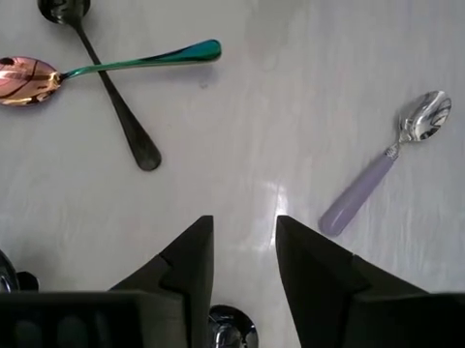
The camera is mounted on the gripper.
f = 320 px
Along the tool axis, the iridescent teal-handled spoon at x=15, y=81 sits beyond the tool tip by 5.9 in.
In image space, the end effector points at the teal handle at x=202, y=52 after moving up.
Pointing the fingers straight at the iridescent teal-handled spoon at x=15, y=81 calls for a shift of 6.4 in left and 1.6 in up.
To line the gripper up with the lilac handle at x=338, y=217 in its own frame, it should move 3.4 in right and 2.5 in down.
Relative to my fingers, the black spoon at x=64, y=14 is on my left.
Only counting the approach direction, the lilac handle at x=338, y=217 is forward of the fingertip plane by 5.2 in.
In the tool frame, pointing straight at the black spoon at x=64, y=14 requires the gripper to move up.
